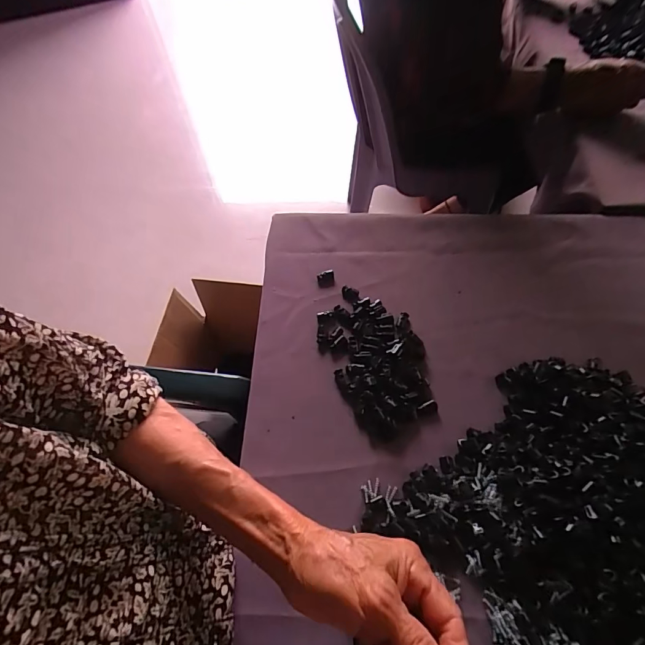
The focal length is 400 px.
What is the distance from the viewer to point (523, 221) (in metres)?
0.517

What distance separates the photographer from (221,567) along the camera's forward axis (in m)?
0.335

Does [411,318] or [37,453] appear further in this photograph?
[411,318]

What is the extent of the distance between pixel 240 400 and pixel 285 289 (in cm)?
14.4

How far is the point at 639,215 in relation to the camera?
513 mm

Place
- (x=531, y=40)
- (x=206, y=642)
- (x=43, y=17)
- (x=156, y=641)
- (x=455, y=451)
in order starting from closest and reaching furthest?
(x=156, y=641), (x=206, y=642), (x=455, y=451), (x=531, y=40), (x=43, y=17)

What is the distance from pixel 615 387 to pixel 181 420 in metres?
0.412

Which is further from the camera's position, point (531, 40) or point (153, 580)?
point (531, 40)

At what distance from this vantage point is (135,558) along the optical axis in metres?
0.270

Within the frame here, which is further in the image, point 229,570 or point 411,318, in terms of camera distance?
point 411,318

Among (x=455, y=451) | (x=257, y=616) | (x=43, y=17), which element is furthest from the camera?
(x=43, y=17)

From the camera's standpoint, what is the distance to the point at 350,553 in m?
0.246

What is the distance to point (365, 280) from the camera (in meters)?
0.491

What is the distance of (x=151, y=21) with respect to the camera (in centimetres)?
213.2

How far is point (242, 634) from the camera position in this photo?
330 mm

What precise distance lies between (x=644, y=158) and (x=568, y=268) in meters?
0.213

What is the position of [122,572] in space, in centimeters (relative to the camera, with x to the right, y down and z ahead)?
(-13.0, 16.3, 25.8)

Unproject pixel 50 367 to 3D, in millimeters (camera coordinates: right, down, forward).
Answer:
(-179, 29, 262)

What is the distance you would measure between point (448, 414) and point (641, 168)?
452 millimetres

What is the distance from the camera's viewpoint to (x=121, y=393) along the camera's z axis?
0.304 meters

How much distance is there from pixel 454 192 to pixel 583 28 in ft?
1.128

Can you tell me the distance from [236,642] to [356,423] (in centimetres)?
20.8

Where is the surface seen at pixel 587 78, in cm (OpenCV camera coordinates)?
(38.9, -35.7, 58.2)
